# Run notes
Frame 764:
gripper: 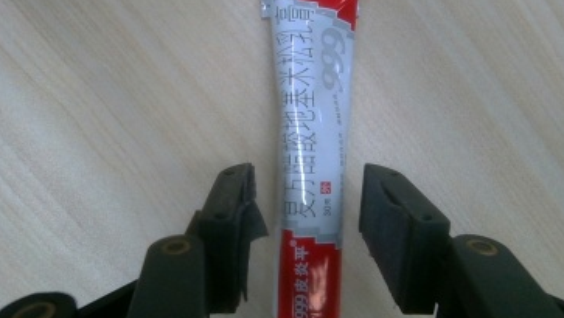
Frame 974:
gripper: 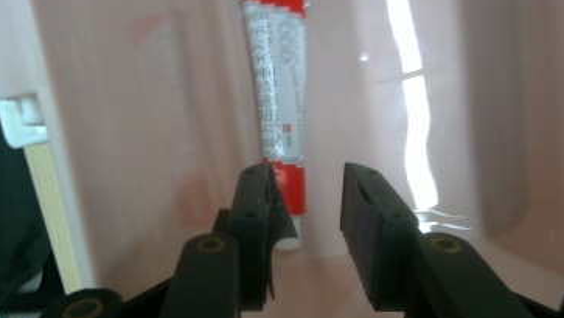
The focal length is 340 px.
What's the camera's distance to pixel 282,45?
Around 166 millimeters
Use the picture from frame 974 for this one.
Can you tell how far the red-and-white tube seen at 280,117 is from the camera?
Around 173 millimeters
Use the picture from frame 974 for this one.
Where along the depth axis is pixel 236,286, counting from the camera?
Around 55 millimeters
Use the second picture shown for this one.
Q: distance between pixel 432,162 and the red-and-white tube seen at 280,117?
Around 82 millimeters
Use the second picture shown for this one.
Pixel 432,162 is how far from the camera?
Around 176 millimeters
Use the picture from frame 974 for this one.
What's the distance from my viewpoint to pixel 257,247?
Around 68 millimeters
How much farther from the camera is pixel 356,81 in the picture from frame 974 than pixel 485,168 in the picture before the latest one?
44 millimeters
